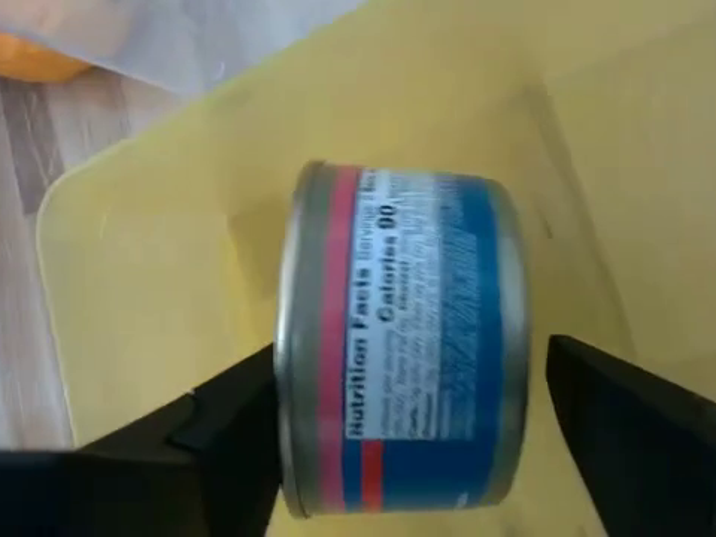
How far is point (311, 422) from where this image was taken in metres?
0.080

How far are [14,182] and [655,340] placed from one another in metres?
0.318

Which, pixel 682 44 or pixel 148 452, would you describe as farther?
pixel 682 44

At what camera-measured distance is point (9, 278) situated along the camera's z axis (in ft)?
0.907

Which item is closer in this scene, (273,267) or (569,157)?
(569,157)

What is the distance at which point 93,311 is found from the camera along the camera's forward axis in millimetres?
167

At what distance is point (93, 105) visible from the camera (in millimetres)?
250

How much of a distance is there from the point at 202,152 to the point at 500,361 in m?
0.125

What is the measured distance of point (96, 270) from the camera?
0.170 metres

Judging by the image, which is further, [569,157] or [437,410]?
[569,157]

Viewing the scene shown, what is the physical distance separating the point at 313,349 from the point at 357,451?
0.019 m

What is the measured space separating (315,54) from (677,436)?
0.387 feet

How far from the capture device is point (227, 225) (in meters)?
0.212

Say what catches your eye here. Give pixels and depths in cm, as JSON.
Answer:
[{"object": "can", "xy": [403, 351], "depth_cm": 7.9}]

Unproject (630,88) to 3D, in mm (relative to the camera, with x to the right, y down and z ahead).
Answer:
(84, -55, 144)

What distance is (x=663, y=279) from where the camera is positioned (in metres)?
0.140

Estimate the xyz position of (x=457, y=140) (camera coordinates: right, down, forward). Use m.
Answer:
(0.035, -0.044, 0.168)

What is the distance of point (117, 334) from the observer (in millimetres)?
173
